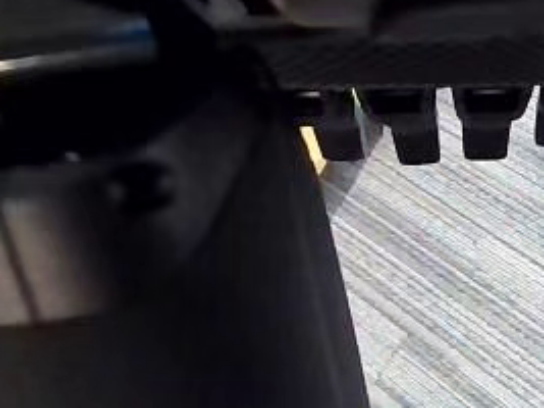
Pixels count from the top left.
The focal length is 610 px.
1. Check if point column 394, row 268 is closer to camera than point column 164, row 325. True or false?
False
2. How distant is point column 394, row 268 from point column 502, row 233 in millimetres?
113
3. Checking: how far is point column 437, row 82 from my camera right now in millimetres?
62
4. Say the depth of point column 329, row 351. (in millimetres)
61
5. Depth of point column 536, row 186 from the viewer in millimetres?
523
